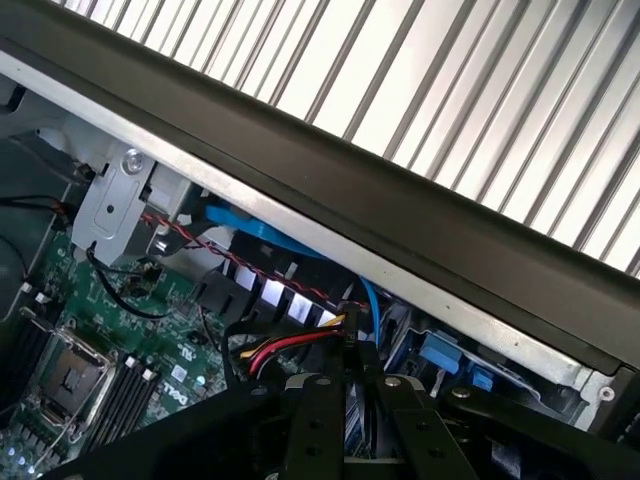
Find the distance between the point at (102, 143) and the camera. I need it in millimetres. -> about 285 mm
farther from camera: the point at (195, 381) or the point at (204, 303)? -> the point at (195, 381)
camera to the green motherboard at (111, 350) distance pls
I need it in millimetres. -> about 371 mm
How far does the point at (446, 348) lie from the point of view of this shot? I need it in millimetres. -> about 168 mm
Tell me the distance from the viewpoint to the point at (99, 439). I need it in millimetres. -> about 367 mm
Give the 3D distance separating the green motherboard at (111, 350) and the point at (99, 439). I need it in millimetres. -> about 84 mm
